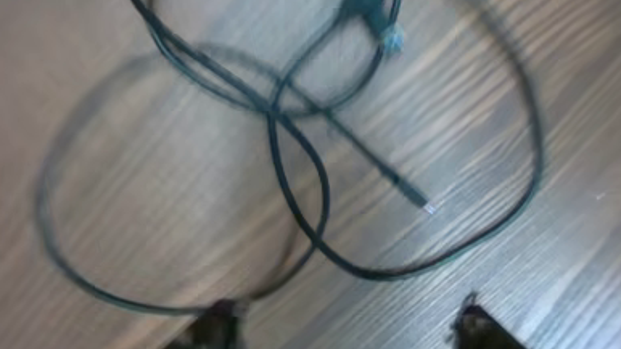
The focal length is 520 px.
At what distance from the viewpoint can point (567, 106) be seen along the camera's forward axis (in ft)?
1.011

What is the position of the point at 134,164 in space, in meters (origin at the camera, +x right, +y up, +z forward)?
(-0.103, 0.006, 0.317)

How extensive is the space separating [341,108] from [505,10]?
11.6 cm

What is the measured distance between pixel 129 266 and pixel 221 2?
0.166m

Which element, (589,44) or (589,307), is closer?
(589,44)

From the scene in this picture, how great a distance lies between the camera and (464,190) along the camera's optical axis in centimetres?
31.6

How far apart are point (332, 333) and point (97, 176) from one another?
0.170 meters

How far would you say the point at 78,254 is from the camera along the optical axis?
1.065 feet

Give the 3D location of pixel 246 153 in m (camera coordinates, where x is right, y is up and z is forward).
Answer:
(-0.037, 0.013, 0.315)

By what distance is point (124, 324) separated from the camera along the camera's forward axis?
0.329 m

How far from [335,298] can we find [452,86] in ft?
0.486

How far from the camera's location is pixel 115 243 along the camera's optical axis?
1.061 ft

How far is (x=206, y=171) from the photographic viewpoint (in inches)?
12.49

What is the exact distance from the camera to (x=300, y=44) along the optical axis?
1.007 ft

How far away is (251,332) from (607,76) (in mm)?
270

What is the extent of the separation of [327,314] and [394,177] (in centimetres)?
9.4

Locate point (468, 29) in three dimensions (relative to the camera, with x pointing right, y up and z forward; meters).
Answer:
(0.096, 0.087, 0.304)

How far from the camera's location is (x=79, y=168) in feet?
1.044

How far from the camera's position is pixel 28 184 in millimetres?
320
